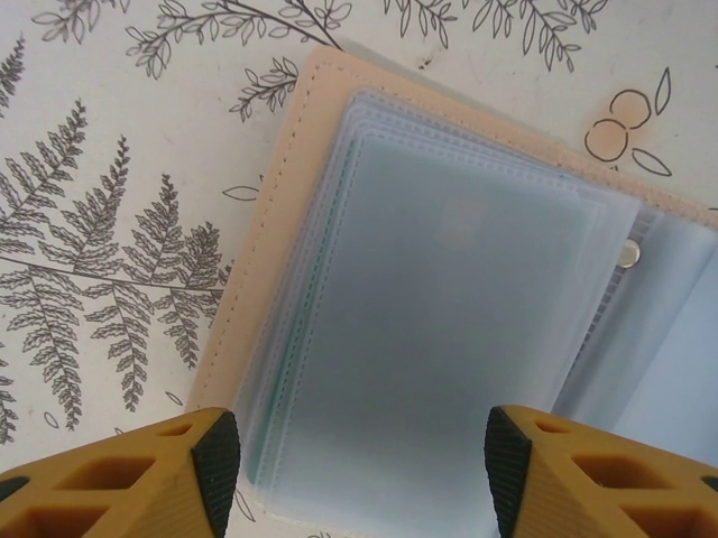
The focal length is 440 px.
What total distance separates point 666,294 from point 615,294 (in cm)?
1.2

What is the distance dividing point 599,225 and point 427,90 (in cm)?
4.8

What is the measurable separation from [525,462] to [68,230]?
0.371 ft

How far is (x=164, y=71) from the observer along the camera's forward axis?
10.0 centimetres

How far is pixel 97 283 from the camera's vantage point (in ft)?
0.360

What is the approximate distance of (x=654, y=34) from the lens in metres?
0.094

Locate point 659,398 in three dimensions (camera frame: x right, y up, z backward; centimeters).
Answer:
(7.0, -3.1, -10.2)

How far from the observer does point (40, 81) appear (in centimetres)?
10.1

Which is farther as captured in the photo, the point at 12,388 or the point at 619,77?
the point at 12,388

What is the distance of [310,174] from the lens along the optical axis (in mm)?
102

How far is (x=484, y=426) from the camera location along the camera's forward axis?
0.105m

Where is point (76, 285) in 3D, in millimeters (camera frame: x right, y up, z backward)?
(-71, -4, -110)

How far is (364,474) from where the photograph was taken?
11.0 cm

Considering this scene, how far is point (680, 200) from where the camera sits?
0.328ft

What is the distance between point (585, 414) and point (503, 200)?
55mm

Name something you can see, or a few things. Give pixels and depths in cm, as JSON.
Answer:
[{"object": "holder", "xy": [449, 315], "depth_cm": 10.0}]
